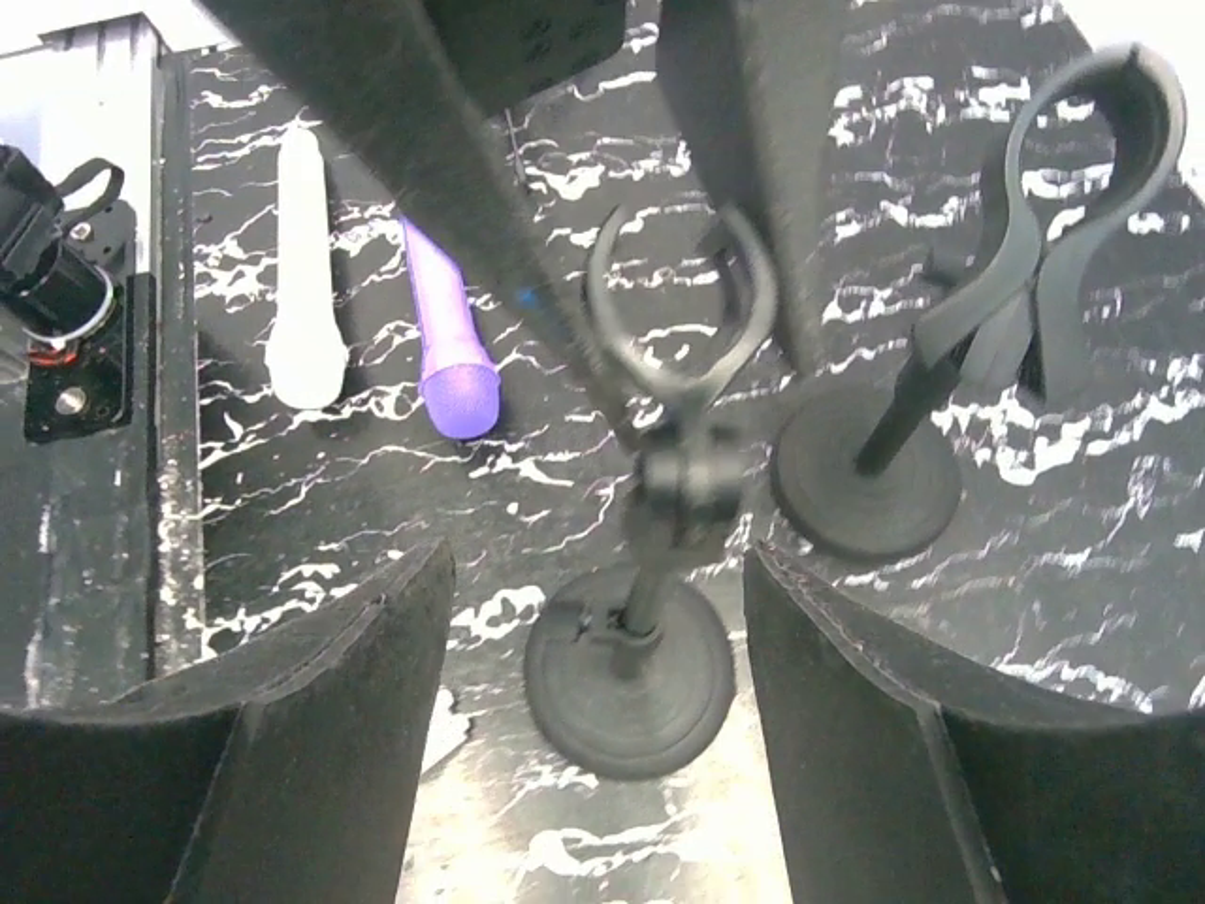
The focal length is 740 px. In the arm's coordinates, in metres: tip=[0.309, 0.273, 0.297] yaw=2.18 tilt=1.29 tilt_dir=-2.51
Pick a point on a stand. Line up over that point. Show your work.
Stand: at (629, 677)
Where the gripper would land: (634, 708)
Offset right in the picture ≈ -0.002 m
Offset up in the picture ≈ 0.016 m
Picture right, in the arm's axes = (cos(yaw), sin(yaw)) = (cos(2.18), sin(2.18)) = (-0.572, 0.820)
Picture up, in the arm's axes = (-sin(yaw), cos(yaw)) = (-0.820, -0.572)
Move = offset right × picture right + offset up × picture up = -0.002 × (-0.572, 0.820) + 0.016 × (-0.820, -0.572) = (-0.012, -0.011) m
New position = tip + move = (0.309, 0.273) + (-0.012, -0.011) = (0.297, 0.262) m
Distance to move = √((-0.012)² + (-0.011)²) = 0.016 m
Already lined up (within 0.02 m)? 0.016 < 0.02, so yes
